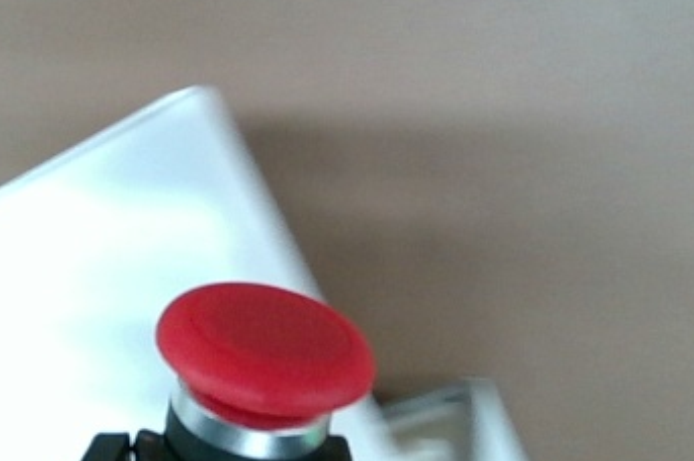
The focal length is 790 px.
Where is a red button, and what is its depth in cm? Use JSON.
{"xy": [266, 356], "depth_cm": 13.7}
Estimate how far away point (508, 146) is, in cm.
38.4
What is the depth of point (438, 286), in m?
0.410
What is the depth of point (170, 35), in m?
0.415
